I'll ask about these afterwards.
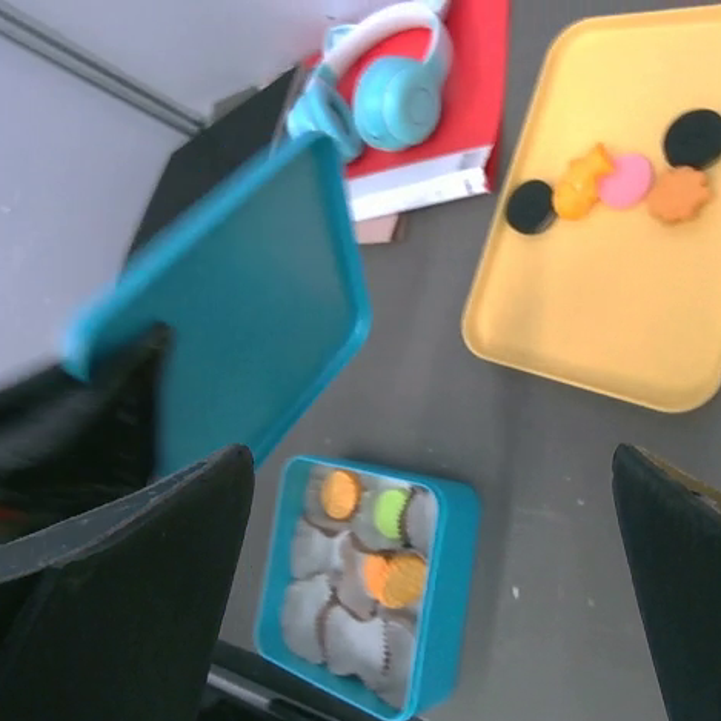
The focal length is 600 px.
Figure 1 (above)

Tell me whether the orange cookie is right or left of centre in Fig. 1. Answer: Right
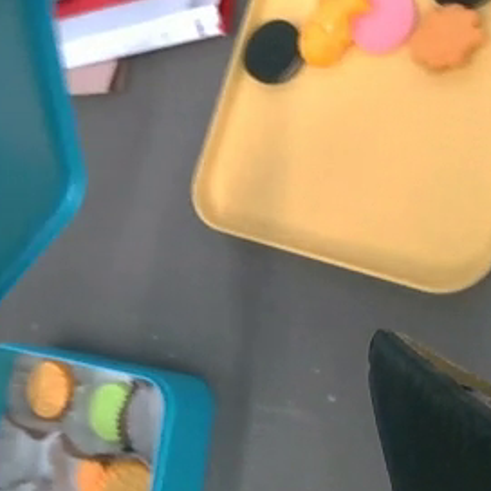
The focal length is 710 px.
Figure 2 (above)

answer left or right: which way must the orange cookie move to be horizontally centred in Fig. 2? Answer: Left
